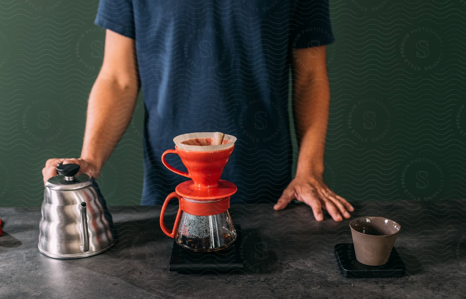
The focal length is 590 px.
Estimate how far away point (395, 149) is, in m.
1.349
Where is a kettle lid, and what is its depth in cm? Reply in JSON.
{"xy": [68, 178], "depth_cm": 107.5}
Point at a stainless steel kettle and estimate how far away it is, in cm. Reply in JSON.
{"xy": [74, 216], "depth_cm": 106.2}
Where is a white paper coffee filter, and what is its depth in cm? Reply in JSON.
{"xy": [204, 141], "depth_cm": 109.4}
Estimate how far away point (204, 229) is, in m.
1.053
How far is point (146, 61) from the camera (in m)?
1.318
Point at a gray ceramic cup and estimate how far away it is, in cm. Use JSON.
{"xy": [373, 239], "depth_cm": 99.9}
